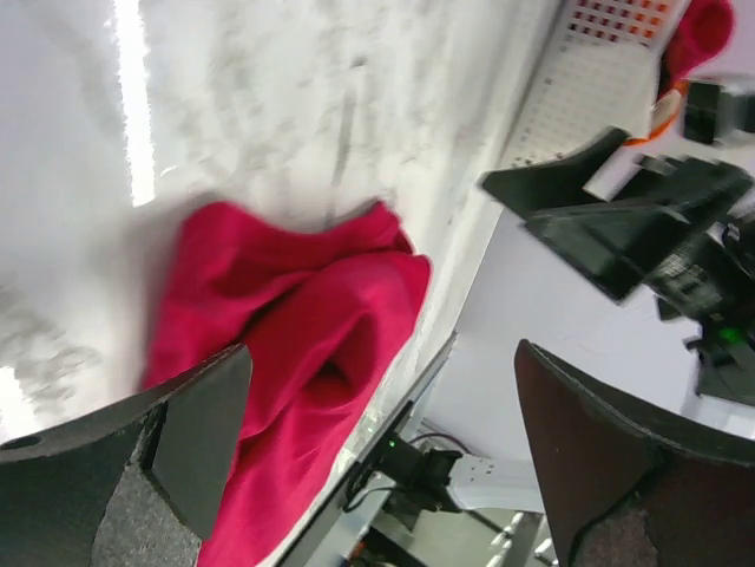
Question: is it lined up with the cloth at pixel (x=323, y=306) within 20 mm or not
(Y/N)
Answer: N

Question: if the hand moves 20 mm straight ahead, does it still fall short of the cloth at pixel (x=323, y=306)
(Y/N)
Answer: Y

